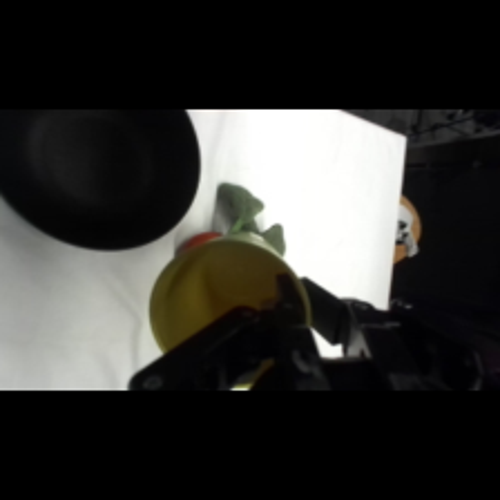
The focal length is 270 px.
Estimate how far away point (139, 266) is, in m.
0.320
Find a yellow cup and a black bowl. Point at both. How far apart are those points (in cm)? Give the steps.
Yellow cup: pixel (202, 284), depth: about 18.9 cm
Black bowl: pixel (97, 179), depth: about 28.0 cm
Gap across the image: about 16.0 cm
Depth gap = 28.0 - 18.9 = 9.1 cm
Distance = sqrt(gap across the image^2 + depth gap^2) = sqrt(16.0^2 + 9.1^2) = 18.4 cm
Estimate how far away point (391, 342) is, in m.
0.089
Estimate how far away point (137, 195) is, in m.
0.304
